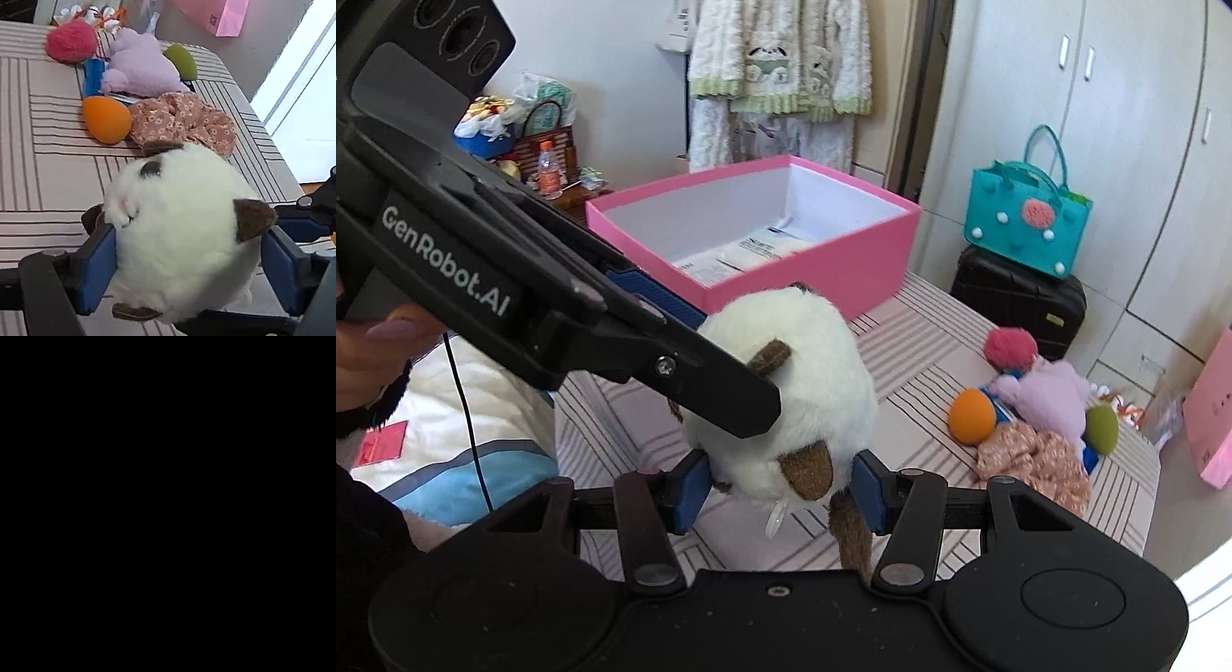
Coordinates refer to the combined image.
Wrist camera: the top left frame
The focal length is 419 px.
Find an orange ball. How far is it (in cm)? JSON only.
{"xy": [104, 120], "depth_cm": 37.1}
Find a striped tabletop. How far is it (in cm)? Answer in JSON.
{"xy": [6, 107], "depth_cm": 36.6}
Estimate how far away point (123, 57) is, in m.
0.421
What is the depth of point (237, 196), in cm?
15.5
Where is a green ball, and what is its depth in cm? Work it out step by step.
Position in the image: (182, 62)
Edge pixels: (172, 45), (195, 80)
Size in pixels = sqrt((195 - 172)**2 + (80 - 45)**2) = 42 px
Physical size ~ 5.0 cm
Distance = focal length * physical size / size in pixels = 419 * 5.0 / 42 = 49.9 cm
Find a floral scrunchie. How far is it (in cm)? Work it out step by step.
Position in the image: (185, 123)
Edge pixels: (131, 116), (234, 127)
Size in pixels = sqrt((234 - 131)**2 + (127 - 116)**2) = 104 px
Physical size ~ 10.2 cm
Distance = focal length * physical size / size in pixels = 419 * 10.2 / 104 = 41.1 cm
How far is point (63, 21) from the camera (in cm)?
132.2
